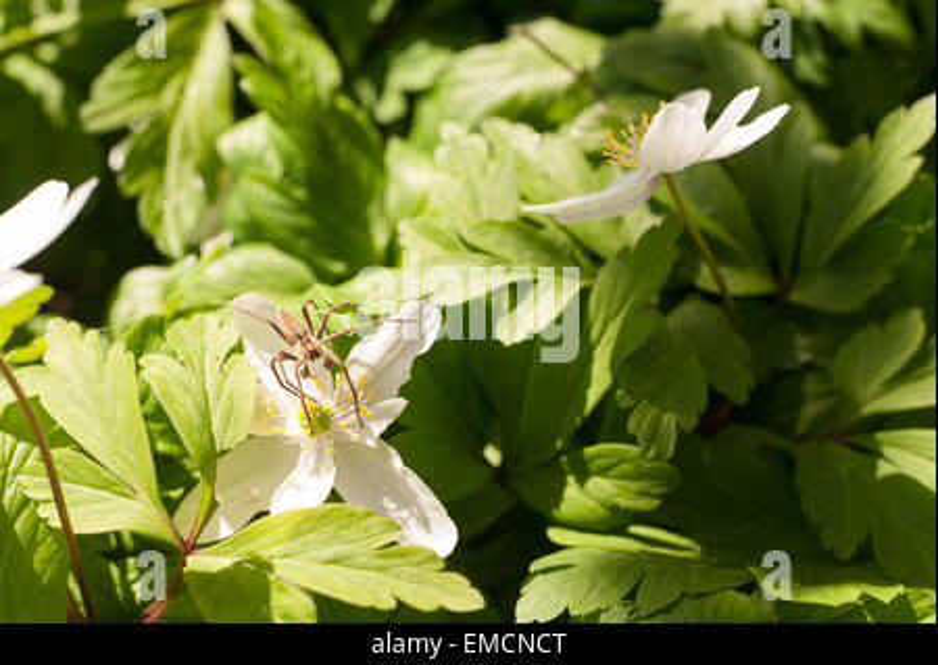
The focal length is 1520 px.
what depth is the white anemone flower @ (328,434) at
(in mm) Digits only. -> 184
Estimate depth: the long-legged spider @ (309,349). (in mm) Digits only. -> 184
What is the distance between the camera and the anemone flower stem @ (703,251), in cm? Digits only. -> 20.5
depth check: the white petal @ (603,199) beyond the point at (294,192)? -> No
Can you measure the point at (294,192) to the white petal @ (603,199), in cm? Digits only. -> 7.1
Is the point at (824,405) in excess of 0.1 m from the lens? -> Yes
